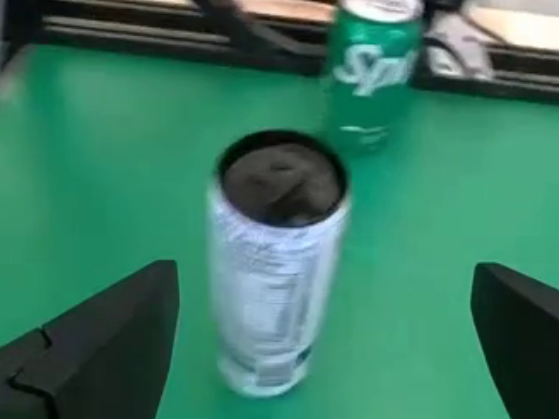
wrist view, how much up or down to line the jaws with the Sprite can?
4 mm up

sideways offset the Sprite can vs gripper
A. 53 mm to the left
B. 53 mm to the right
B

